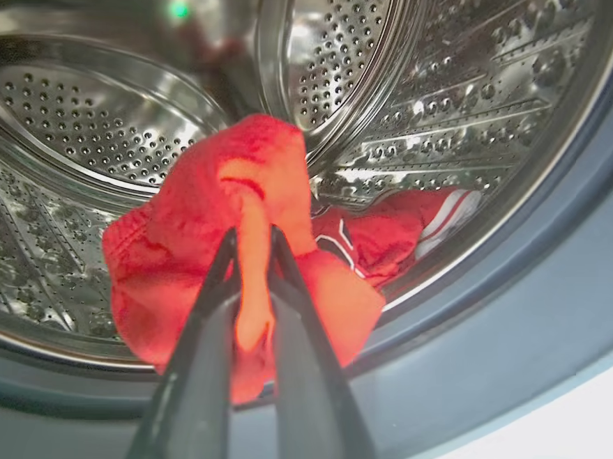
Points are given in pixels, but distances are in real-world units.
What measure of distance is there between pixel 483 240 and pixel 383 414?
0.482 feet

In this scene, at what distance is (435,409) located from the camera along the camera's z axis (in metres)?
0.218

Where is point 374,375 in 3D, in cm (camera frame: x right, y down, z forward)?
(4.5, 9.8, 24.1)

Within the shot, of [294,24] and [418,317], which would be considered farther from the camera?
[294,24]

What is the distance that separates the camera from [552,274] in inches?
8.76

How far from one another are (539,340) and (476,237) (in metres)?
0.091

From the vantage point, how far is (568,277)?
0.706 feet

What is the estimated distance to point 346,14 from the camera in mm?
392

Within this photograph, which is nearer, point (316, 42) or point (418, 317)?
point (418, 317)

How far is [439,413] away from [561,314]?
0.089m

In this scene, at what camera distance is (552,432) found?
25.6 cm

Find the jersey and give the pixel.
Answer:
(397, 236)

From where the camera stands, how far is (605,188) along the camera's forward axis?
0.674ft

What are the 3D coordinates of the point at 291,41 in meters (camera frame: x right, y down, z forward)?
(-0.017, -0.220, 0.394)

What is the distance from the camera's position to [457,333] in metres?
0.243

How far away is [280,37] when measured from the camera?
38.8 centimetres

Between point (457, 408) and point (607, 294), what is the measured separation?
0.100 meters

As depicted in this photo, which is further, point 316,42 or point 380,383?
point 316,42
